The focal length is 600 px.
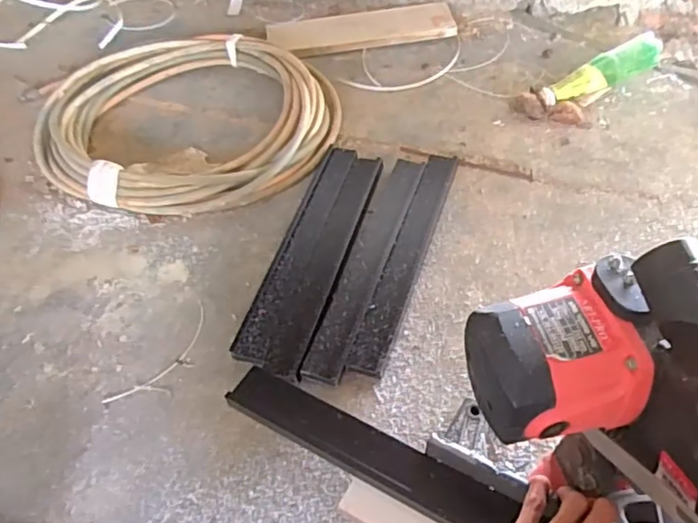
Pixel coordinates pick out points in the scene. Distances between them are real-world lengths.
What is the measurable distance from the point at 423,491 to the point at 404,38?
2.774ft

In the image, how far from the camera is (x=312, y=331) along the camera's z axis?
0.718 m

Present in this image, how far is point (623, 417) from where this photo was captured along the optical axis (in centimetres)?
40.8

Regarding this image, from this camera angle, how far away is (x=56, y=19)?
1191mm

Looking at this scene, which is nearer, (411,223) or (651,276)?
(651,276)

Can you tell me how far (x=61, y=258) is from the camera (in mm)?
837

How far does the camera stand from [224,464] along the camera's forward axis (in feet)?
2.118

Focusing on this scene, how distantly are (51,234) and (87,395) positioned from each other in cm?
26.8

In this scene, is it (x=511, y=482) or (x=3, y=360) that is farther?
(x=3, y=360)

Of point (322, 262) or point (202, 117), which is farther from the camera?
point (202, 117)

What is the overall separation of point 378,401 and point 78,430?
1.087 ft

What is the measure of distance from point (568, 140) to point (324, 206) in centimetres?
40.1

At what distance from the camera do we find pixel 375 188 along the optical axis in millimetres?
873

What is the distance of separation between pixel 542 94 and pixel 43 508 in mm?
876

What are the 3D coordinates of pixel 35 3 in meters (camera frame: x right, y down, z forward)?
(-0.588, -0.489, 1.199)

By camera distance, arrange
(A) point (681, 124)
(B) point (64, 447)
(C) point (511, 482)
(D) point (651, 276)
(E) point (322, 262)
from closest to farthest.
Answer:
(D) point (651, 276), (C) point (511, 482), (B) point (64, 447), (E) point (322, 262), (A) point (681, 124)

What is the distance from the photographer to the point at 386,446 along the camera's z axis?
53.1 centimetres

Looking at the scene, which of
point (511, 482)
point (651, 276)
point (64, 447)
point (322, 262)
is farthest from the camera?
point (322, 262)

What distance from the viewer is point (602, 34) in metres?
1.099

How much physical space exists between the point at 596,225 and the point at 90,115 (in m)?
0.802

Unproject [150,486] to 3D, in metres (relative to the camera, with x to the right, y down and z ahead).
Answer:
(-0.206, 0.236, 0.637)

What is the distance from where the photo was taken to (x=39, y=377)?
2.373 feet

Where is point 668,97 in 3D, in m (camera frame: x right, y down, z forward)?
(0.535, -0.274, 0.968)
